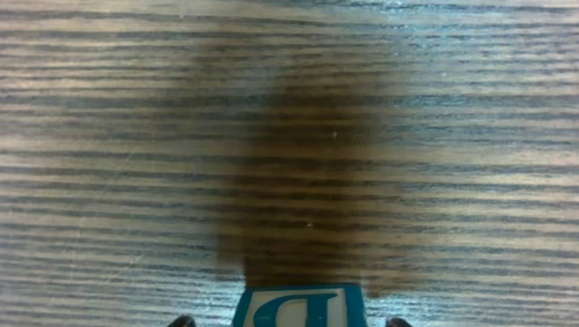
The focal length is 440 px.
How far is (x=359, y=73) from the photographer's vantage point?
97 mm

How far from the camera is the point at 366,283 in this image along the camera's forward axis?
0.11 metres

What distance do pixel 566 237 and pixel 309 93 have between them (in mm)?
69

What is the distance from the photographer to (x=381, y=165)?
102 mm

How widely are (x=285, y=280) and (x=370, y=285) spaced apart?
0.070ft

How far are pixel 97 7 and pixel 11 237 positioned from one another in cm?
6.3

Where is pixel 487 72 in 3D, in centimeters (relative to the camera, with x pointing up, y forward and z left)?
(2.0, 9.6, -4.3)

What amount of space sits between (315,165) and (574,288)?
7.0 centimetres

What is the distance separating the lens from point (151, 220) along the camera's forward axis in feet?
0.36

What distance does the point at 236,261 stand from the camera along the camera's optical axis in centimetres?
10.9

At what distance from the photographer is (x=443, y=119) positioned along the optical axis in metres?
0.10

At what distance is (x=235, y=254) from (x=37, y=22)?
71mm

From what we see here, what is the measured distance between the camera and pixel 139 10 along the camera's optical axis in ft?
0.32

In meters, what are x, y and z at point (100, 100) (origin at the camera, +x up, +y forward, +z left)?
(0.015, 0.103, 0.044)

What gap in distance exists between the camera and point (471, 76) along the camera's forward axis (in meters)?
0.10

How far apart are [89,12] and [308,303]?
0.270 feet

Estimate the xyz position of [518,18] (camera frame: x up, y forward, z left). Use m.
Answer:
(0.030, 0.093, -0.048)

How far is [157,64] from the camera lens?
100 mm
